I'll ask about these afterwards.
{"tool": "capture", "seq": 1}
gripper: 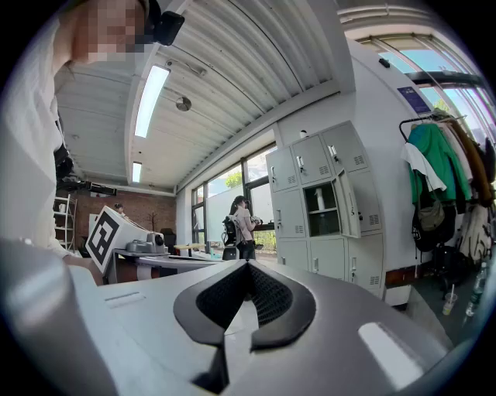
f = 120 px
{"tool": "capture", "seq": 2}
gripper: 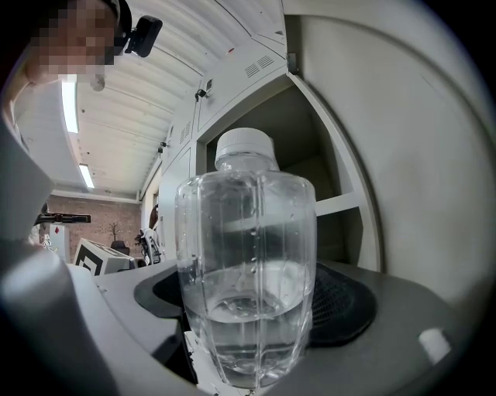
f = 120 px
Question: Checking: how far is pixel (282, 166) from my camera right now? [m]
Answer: Around 0.52 m.

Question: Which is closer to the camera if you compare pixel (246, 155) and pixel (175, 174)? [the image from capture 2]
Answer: Pixel (246, 155).

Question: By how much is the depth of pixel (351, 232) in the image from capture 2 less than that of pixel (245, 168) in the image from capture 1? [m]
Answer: 2.32 m.

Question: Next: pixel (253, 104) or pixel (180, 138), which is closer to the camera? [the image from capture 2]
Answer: Pixel (253, 104).

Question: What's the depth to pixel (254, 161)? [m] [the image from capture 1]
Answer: Around 2.45 m.

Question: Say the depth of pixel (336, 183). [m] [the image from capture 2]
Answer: Around 0.29 m.

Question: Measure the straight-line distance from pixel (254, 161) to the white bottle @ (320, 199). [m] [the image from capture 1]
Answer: Around 1.79 m.

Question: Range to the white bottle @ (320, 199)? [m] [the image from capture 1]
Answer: Around 0.93 m.

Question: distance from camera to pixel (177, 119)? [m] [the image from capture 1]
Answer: Around 1.60 m.

